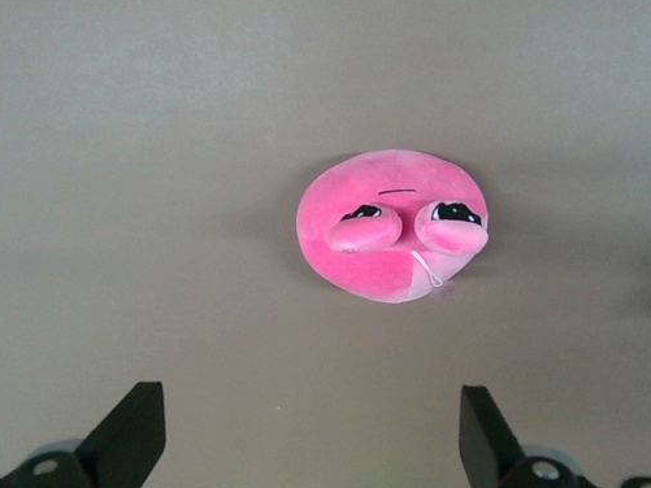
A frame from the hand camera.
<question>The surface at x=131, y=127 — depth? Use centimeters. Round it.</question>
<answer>57 cm.</answer>
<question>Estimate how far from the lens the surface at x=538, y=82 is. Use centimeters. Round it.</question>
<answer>52 cm.</answer>
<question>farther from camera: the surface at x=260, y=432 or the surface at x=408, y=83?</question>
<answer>The surface at x=260, y=432.</answer>
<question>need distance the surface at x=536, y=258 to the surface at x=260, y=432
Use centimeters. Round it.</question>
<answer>41 cm.</answer>
